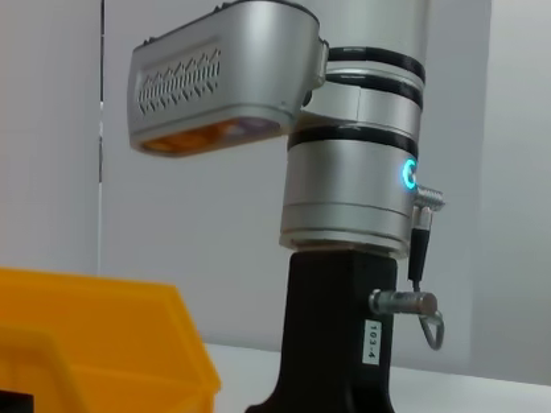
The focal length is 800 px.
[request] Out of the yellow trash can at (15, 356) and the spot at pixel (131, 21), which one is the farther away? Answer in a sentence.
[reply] Out of the yellow trash can at (15, 356) and the spot at pixel (131, 21), the one further from the camera is the spot at pixel (131, 21).
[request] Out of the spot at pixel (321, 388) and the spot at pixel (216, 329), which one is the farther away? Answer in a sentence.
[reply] Out of the spot at pixel (321, 388) and the spot at pixel (216, 329), the one further from the camera is the spot at pixel (216, 329).
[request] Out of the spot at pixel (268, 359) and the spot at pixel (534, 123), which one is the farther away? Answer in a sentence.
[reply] Out of the spot at pixel (268, 359) and the spot at pixel (534, 123), the one further from the camera is the spot at pixel (534, 123).
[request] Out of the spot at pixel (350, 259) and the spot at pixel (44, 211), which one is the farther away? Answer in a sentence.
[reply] Out of the spot at pixel (350, 259) and the spot at pixel (44, 211), the one further from the camera is the spot at pixel (44, 211).
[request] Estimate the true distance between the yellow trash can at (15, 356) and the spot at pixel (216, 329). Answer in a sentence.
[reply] The yellow trash can at (15, 356) and the spot at pixel (216, 329) sit about 45.4 cm from each other.
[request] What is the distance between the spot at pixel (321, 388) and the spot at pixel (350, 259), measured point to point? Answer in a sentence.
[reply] The estimated distance from the spot at pixel (350, 259) to the spot at pixel (321, 388) is 6.0 cm.
